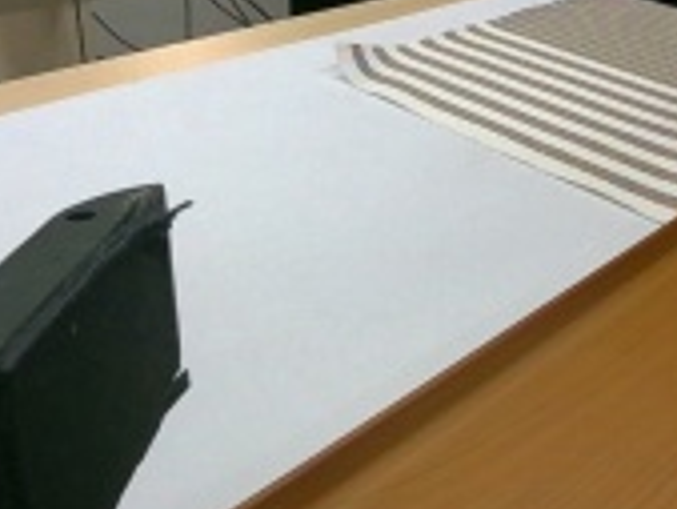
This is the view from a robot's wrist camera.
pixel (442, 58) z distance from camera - 21.6 inches.
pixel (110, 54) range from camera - 68.8 inches.
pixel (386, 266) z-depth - 13.8 inches.
